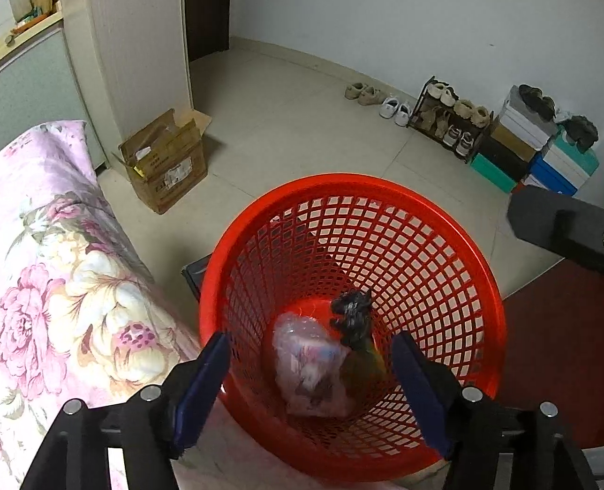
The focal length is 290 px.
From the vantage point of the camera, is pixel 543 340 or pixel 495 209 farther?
pixel 495 209

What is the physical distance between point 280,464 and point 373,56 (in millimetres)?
1918

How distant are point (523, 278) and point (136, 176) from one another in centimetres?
159.5

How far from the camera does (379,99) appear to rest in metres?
1.502

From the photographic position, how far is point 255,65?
1.675 m

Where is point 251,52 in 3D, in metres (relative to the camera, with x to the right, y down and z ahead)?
(-0.386, -1.472, 1.818)

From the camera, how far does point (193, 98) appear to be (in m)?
1.395

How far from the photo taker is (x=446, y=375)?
76 mm

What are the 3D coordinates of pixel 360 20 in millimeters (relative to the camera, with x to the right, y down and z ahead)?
(337, -1356, 1316)

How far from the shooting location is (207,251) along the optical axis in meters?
0.916

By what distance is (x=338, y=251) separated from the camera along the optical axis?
0.918 ft

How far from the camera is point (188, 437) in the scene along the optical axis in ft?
0.200

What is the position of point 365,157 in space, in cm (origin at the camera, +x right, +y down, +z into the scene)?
(28.3, -40.2, 125.2)

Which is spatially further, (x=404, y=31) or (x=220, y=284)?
(x=404, y=31)

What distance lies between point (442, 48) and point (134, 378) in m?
1.786

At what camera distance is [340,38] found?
4.873 ft

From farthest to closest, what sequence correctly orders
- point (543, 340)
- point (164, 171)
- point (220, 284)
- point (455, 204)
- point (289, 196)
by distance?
point (455, 204) > point (164, 171) > point (543, 340) > point (289, 196) > point (220, 284)

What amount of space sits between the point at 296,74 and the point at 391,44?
0.632 meters

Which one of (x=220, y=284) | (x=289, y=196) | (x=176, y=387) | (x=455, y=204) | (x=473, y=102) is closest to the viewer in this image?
(x=176, y=387)

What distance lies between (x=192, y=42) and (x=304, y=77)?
88.1 cm

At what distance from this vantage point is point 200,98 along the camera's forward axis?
1398mm

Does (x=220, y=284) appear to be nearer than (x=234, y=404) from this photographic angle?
No

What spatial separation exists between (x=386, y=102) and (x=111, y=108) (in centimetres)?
135.0
